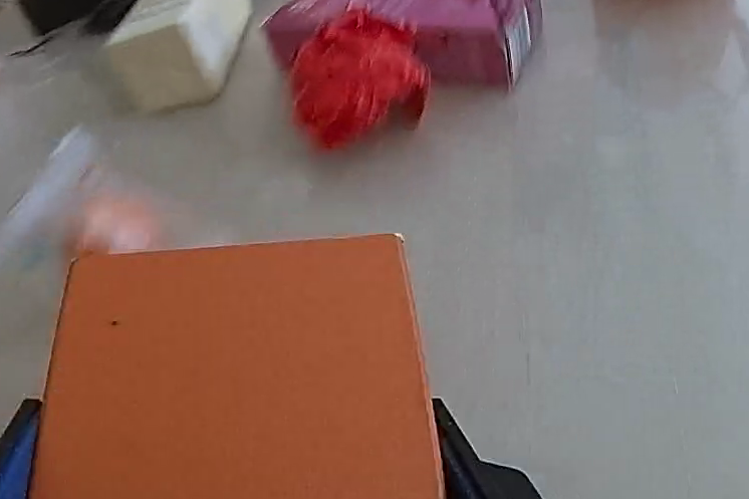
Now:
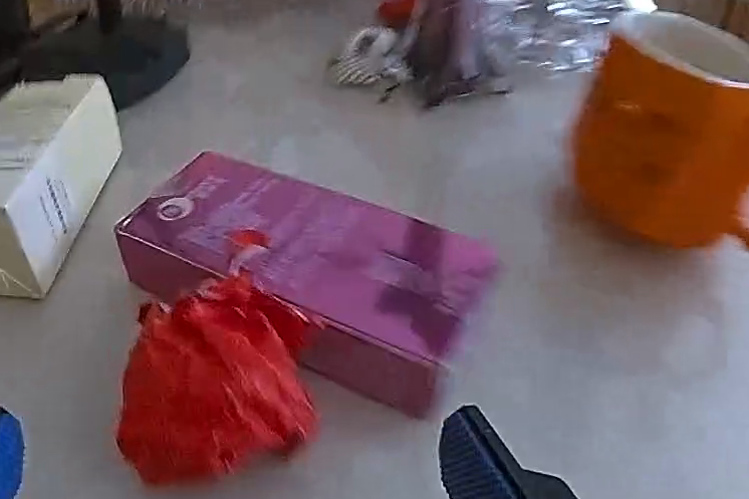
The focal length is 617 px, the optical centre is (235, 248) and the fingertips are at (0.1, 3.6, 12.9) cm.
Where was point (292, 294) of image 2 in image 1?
[394, 17]
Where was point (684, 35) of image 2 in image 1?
out of view
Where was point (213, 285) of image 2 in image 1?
[339, 18]
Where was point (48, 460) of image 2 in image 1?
[244, 170]
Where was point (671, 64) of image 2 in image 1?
out of view
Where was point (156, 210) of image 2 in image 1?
[288, 10]
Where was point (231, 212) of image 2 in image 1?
out of view
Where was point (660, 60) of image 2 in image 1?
out of view
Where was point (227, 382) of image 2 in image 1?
[360, 61]
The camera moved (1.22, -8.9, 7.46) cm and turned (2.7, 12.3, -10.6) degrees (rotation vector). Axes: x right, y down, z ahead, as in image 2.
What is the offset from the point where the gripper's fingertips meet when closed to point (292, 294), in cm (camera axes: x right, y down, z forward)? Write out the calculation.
In image 1: (394, 17)
Lens distortion: too large to triangulate
Depth by eye ~ 18.1 cm
Right of the camera = (x - centre x) * depth / focal length = (292 - 235) * 18.1 / 617 = 1.7 cm
Down from the camera = (y - centre y) * depth / focal length = (294 - 248) * 18.1 / 617 = 1.3 cm
From the fingertips = (right, down, depth) - fingertips = (1.7, 1.3, 18.1) - (0.1, 3.6, 12.9) = (1.6, -2.3, 5.2) cm
Between the fingers? no
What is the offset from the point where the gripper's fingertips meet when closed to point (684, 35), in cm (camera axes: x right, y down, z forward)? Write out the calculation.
In image 1: out of view, so can't triangulate
Depth by eye ~ 20.0 cm
Right of the camera ~ 19.2 cm
Down from the camera ~ -9.1 cm
From the fingertips = (right, down, depth) - fingertips = (19.2, -9.1, 20.0) - (0.1, 3.6, 12.9) = (19.1, -12.7, 7.1) cm
Between the fingers? no
